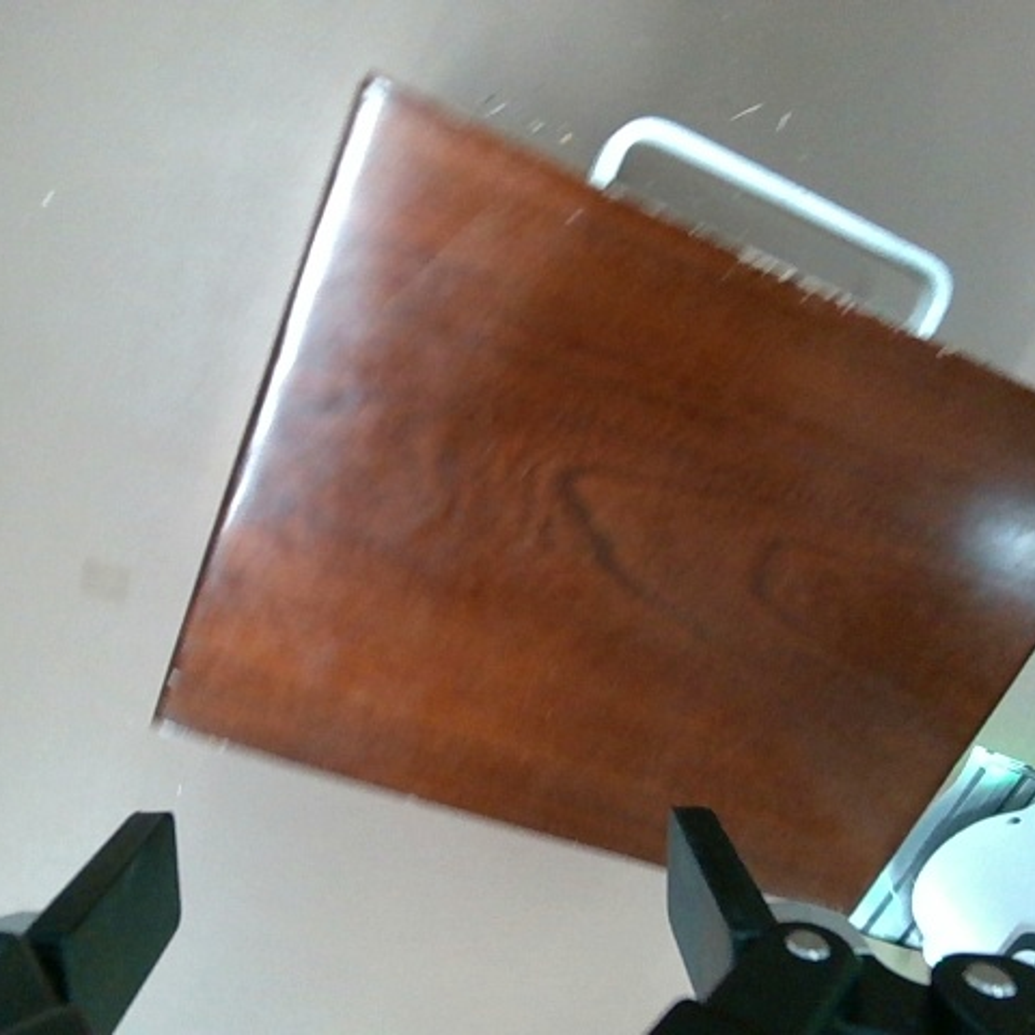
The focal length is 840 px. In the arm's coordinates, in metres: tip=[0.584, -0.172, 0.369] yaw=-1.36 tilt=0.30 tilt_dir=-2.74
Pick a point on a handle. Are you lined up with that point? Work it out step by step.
Handle: at (650, 130)
Going straight down, the gripper lands at: (422, 528)
Error right in the image ≈ 0.136 m
Error up in the image ≈ 0.151 m
Image right, in the arm's axes = (cos(yaw), sin(yaw)) = (cos(-1.36), sin(-1.36)) = (0.209, -0.978)
Image up, in the arm's axes = (-sin(yaw), cos(yaw)) = (0.978, 0.209)
Move = error right × image right + error up × image up = 0.136 × (0.209, -0.978) + 0.151 × (0.978, 0.209) = (0.176, -0.101) m
New position = tip + move = (0.584, -0.172) + (0.176, -0.101) = (0.760, -0.273) m
Length of the move = √(0.176² + (-0.101)²) = 0.203 m
Lined up (within 0.02 m)? 0.203 ≥ 0.02, so no
